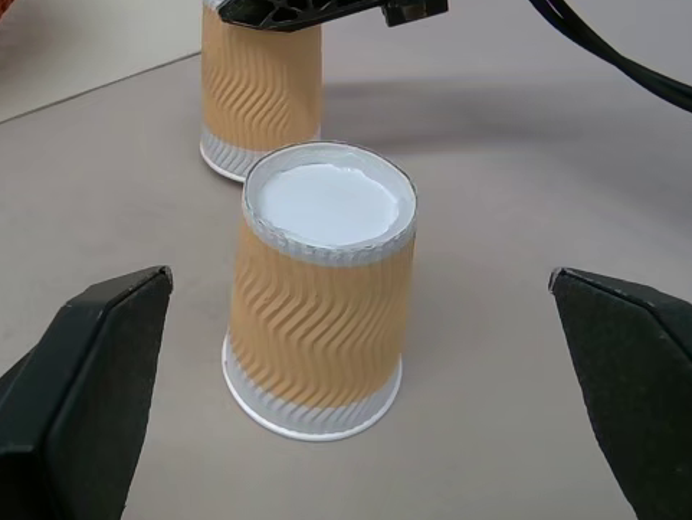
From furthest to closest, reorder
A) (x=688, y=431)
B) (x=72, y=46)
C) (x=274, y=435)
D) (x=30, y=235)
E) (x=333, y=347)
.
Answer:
(x=72, y=46) → (x=30, y=235) → (x=274, y=435) → (x=333, y=347) → (x=688, y=431)

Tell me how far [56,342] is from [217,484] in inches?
5.24

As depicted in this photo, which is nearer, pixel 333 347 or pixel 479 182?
pixel 333 347

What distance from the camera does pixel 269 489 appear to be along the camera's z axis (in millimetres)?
187

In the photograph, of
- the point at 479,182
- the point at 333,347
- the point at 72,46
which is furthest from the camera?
the point at 72,46

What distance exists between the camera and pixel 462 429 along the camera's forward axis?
21.0cm

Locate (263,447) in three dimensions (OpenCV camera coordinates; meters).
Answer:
(-0.028, 0.065, 0.196)

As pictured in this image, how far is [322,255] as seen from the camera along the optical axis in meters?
0.154

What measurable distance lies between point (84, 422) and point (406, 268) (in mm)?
121

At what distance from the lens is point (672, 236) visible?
0.977 feet

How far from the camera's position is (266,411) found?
0.196 metres

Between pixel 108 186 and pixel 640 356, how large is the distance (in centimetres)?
26.0

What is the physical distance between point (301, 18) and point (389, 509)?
7.34 inches

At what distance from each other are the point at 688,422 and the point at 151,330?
0.246 ft

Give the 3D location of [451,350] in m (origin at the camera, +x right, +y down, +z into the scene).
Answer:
(0.042, 0.037, 0.234)

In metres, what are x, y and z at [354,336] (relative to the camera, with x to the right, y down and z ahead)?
(0.003, 0.023, 0.173)

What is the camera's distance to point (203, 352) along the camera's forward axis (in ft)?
0.720

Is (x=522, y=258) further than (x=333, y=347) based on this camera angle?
Yes

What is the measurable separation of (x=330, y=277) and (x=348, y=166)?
41mm

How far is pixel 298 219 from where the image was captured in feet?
0.535

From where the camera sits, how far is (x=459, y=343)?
0.777 feet

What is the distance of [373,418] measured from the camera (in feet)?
0.680
